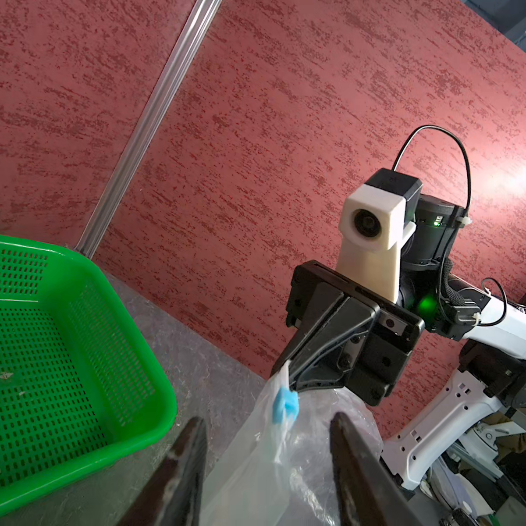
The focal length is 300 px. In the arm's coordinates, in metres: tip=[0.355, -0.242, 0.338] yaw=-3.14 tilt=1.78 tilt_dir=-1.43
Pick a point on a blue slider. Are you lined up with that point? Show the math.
Blue slider: pixel (283, 403)
Spot straight below the gripper: below the picture
Error right in the picture ≈ 0.015 m
Error up in the picture ≈ 0.035 m
Picture right, in the arm's axes = (cos(yaw), sin(yaw)) = (cos(-3.14), sin(-3.14)) = (-1.000, -0.002)
Picture up, in the arm's axes = (-sin(yaw), cos(yaw)) = (0.002, -1.000)
Move = error right * picture right + error up * picture up = 0.015 * (-1.000, -0.002) + 0.035 * (0.002, -1.000) = (-0.015, -0.035) m
Target = tip + move = (0.355, -0.242) + (-0.015, -0.035) = (0.340, -0.277) m
Length of the move = sqrt((-0.015)^2 + (-0.035)^2) = 0.038 m
Lined up (within 0.02 m)? 0.038 >= 0.02, so no
